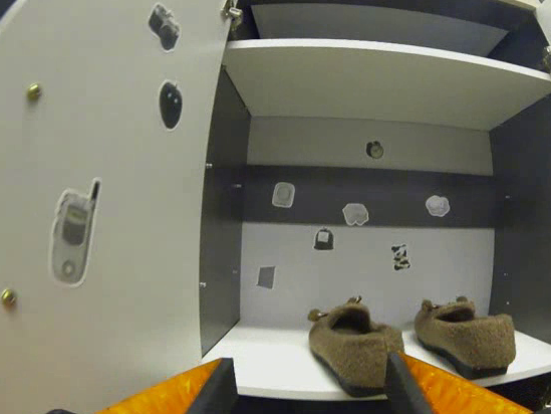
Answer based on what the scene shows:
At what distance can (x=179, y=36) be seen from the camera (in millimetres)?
230

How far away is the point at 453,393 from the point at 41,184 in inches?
7.77

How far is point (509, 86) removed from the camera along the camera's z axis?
35.0 centimetres

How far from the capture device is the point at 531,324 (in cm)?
37.1

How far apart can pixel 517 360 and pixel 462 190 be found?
379 millimetres

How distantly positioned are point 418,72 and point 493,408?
1.434 ft

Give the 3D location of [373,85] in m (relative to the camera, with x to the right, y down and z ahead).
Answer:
(0.143, -0.208, 0.435)

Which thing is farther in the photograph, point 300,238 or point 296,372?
point 300,238

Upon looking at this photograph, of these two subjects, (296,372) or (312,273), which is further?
(312,273)

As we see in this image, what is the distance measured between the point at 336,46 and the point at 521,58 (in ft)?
1.150

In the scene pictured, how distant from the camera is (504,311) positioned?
461mm

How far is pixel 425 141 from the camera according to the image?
0.563m

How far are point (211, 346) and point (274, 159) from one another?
382 millimetres

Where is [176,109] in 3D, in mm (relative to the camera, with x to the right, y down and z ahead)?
(-84, -91, 247)

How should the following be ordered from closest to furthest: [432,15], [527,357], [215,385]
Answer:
[215,385] < [527,357] < [432,15]

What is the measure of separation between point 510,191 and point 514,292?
0.213 metres

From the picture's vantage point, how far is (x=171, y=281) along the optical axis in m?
0.250

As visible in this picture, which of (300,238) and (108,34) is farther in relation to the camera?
(300,238)

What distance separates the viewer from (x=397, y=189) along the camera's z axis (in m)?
0.565

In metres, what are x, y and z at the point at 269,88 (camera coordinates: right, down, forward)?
(-0.013, -0.211, 0.477)

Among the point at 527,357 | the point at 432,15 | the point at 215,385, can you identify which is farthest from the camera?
the point at 432,15

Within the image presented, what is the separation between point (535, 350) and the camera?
30.3 centimetres

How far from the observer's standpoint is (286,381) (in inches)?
12.66
